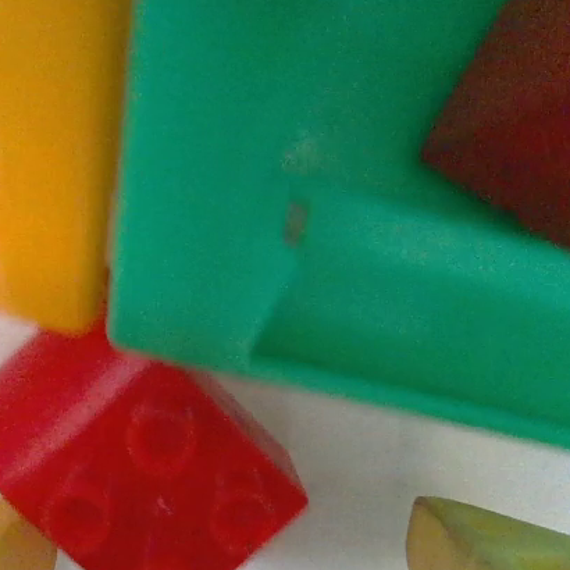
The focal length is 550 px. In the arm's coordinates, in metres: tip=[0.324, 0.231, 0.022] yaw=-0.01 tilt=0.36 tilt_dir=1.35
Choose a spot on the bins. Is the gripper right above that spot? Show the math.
Bins: pixel (369, 314)
Spot straight below the gripper: (234, 522)
Offset right in the image ≈ 0.010 m
Offset up in the image ≈ 0.039 m
Image right, in the arm's axes = (cos(yaw), sin(yaw)) = (cos(-0.01), sin(-0.01)) = (1.000, -0.010)
Image up, in the arm's axes = (-sin(yaw), cos(yaw)) = (0.010, 1.000)
Move = offset right × image right + offset up × image up = 0.010 × (1.000, -0.010) + 0.039 × (0.010, 1.000) = (0.010, 0.039) m
Goal = tip + move = (0.324, 0.231) + (0.010, 0.039) = (0.334, 0.270) m
Distance to move = √(0.010² + 0.039²) = 0.040 m
Lined up (within 0.02 m)? 0.040 ≥ 0.02, so no
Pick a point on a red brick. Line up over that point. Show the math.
Red brick: pixel (132, 480)
Spot straight below the gripper: (234, 522)
Offset right in the image ≈ -0.015 m
Offset up in the image ≈ 0.014 m
Image right, in the arm's axes = (cos(yaw), sin(yaw)) = (cos(-0.01), sin(-0.01)) = (1.000, -0.010)
Image up, in the arm's axes = (-sin(yaw), cos(yaw)) = (0.010, 1.000)
Move = offset right × image right + offset up × image up = -0.015 × (1.000, -0.010) + 0.014 × (0.010, 1.000) = (-0.015, 0.014) m
Goal = tip + move = (0.324, 0.231) + (-0.015, 0.014) = (0.309, 0.245) m
Distance to move = √((-0.015)² + 0.014²) = 0.021 m
Already lined up (within 0.02 m)? 0.021 ≥ 0.02, so no
